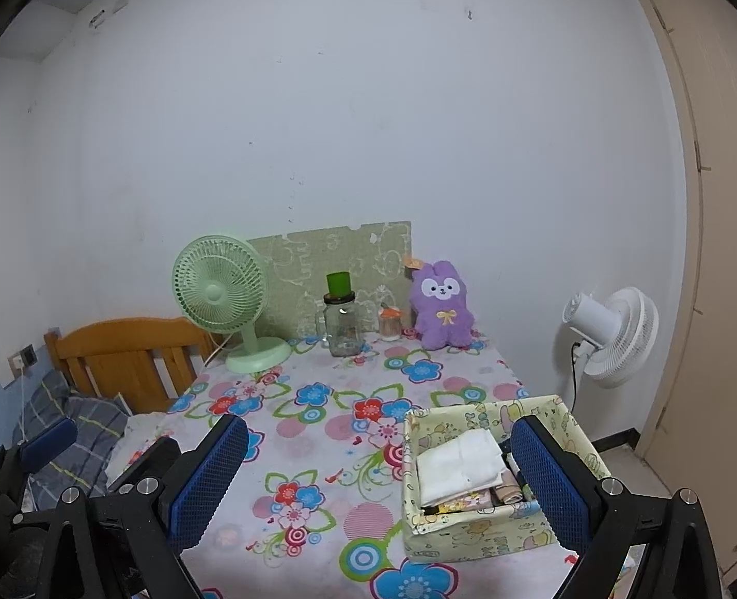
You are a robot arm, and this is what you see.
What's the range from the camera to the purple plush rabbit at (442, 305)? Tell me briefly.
I'd estimate 28.0 inches.
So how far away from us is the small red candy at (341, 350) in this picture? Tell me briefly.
I can't answer that: there isn't a small red candy in the photo.
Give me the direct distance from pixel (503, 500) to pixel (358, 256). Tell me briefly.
About 25.9 inches.
